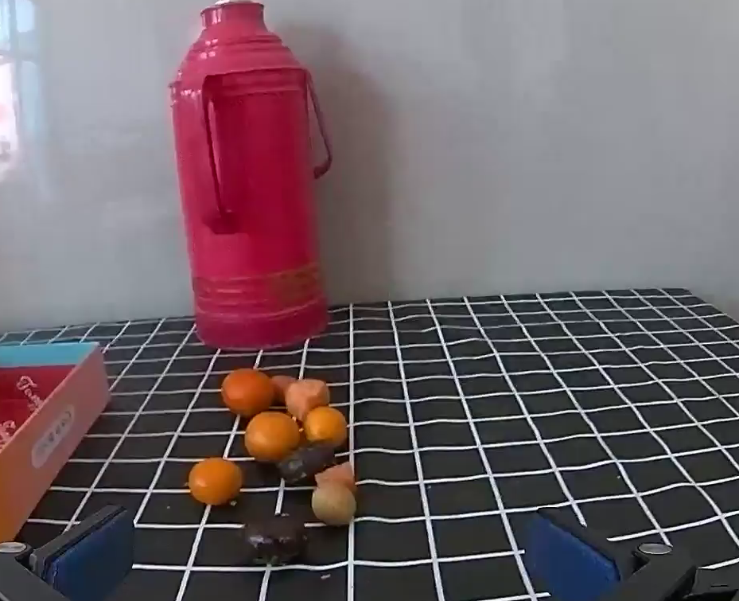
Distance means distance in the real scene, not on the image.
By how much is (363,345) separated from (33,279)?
45.8cm

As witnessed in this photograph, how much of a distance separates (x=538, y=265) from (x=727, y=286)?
0.998ft

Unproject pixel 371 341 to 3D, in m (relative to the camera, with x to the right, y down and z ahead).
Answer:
(0.002, 0.041, 0.597)

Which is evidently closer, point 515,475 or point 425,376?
point 515,475

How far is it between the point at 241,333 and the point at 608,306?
16.68 inches

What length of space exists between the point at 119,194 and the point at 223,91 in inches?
9.83

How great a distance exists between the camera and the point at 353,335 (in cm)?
61.1

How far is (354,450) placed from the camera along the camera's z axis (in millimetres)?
405

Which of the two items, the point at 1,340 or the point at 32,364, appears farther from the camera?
the point at 1,340

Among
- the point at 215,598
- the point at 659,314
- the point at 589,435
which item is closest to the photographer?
the point at 215,598

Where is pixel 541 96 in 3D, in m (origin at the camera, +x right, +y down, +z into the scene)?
(0.209, -0.249, 0.672)

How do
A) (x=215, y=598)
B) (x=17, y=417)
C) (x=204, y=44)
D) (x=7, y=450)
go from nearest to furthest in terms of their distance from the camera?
(x=215, y=598), (x=7, y=450), (x=17, y=417), (x=204, y=44)

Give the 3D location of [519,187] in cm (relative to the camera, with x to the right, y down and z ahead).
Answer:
(18.3, -13.9, 70.1)

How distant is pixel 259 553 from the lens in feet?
0.934

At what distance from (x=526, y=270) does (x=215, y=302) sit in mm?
381

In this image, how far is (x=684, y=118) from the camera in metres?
0.682

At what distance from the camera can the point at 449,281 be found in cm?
72.9

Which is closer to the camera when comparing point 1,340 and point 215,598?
point 215,598

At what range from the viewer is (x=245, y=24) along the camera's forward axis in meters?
0.533

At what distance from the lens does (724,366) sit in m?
0.500

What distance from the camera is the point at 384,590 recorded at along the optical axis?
0.897ft

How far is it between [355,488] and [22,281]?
0.594m

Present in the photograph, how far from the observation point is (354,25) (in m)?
0.641
